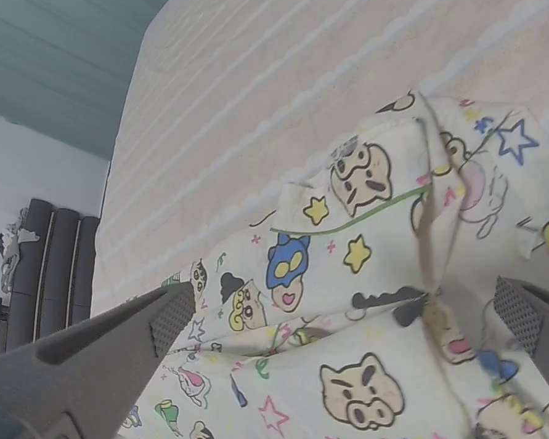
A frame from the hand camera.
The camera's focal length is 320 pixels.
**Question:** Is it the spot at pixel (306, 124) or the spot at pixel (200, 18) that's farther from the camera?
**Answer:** spot at pixel (200, 18)

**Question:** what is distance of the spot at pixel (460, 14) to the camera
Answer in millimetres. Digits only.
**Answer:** 179

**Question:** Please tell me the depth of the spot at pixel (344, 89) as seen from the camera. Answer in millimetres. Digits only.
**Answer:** 258

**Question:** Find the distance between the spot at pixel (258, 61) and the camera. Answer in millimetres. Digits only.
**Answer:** 377

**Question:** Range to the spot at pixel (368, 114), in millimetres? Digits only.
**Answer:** 233

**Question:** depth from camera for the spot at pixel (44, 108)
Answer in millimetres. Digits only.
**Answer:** 1797

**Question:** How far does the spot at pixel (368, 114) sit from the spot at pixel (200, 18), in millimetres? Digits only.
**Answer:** 609

